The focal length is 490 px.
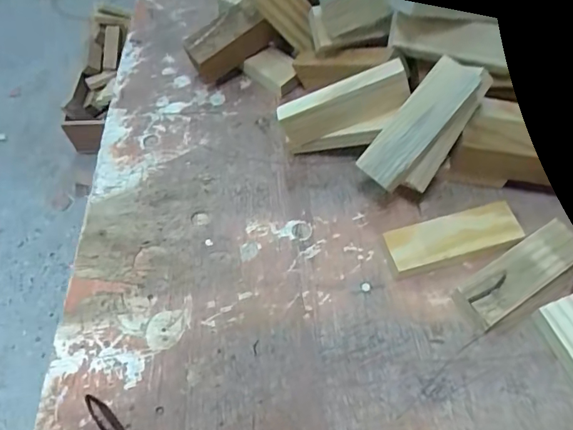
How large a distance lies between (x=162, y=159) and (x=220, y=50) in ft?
0.459

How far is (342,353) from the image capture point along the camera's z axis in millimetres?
423

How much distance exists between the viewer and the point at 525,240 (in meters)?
0.453

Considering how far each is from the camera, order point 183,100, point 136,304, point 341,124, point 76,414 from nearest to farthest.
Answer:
point 76,414
point 136,304
point 341,124
point 183,100

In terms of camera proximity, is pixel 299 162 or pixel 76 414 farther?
pixel 299 162

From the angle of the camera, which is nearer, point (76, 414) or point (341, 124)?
point (76, 414)

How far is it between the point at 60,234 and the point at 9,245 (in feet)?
0.525

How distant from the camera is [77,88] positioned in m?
1.576

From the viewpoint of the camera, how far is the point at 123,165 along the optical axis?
0.530 metres

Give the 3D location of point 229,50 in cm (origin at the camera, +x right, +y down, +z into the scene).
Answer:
(-6.5, -18.8, 55.9)

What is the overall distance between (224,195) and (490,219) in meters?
0.262

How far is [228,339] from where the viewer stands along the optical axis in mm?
431

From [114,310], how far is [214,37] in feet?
1.025

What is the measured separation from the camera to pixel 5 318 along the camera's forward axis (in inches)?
49.19

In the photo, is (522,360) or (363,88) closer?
(522,360)

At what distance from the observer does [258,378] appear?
41.3 cm

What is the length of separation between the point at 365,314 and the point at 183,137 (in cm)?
28.2

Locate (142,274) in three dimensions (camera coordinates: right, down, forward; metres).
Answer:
(-0.137, 0.057, 0.465)

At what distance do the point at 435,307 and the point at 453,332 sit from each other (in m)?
0.026

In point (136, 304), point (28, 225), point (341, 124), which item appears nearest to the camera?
point (136, 304)

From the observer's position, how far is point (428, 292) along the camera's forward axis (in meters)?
0.449

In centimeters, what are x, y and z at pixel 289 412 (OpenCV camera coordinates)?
(0.2, 16.1, 39.9)

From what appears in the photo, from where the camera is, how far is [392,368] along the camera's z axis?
1.359ft
